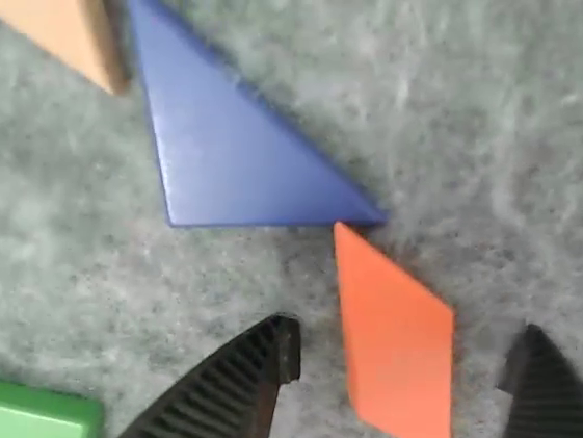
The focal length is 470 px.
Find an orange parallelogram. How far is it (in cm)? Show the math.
Pixel: (394, 339)
Endpoints: (344, 348), (453, 338)
Size in pixels = sqrt((453 - 344)**2 + (348 - 338)**2) = 109 px
Real size ~ 2.6 cm
Depth = focal length * real size / size in pixels = 470 * 2.6 / 109 = 11.2 cm
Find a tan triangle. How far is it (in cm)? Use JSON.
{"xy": [71, 35], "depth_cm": 8.9}
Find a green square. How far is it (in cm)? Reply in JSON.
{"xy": [36, 436], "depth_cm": 11.9}
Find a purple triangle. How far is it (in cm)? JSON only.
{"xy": [227, 157], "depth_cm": 9.8}
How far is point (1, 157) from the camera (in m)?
0.10
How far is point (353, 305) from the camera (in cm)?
10.8
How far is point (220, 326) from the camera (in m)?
0.12
